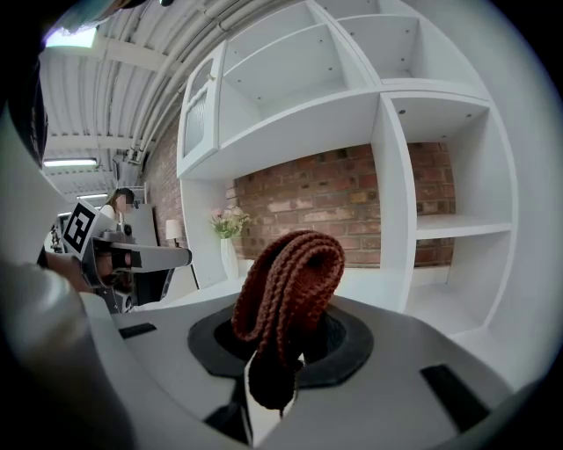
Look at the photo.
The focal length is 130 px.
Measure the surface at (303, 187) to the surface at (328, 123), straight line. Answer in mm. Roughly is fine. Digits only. 306
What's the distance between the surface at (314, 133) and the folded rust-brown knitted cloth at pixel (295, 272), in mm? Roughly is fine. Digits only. 373
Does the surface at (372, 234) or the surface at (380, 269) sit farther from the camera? surface at (372, 234)
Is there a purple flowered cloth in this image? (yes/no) No
